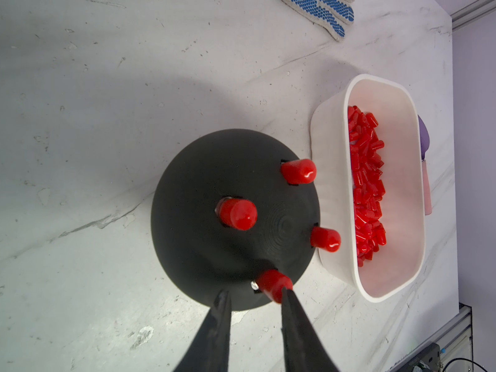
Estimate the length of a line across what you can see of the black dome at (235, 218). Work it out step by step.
True size ≈ 8.8 cm
Edges: (152, 205), (310, 231)
Size in the image = sqrt((310 - 152)^2 + (231 - 205)^2) = 160 px
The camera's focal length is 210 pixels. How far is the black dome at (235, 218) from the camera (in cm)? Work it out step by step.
Depth = focal length * true size / size in the image = 210 * 8.8 / 160 = 11.6 cm
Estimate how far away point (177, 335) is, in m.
0.19
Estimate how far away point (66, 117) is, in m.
0.16
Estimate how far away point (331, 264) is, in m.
0.26
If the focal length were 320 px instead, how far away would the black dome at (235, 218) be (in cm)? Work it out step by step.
Depth = focal length * true size / size in the image = 320 * 8.8 / 160 = 17.6 cm
